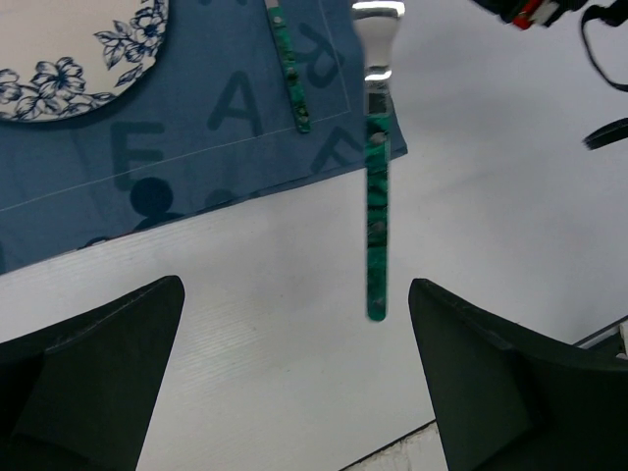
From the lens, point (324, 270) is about thirty-eight centimetres away.
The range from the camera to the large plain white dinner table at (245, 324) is thirty-five centimetres.
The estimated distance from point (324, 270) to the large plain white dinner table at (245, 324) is nine centimetres.
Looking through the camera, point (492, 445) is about eight centimetres away.
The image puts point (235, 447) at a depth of thirty-five centimetres.
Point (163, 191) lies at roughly thirty-three centimetres from the camera.
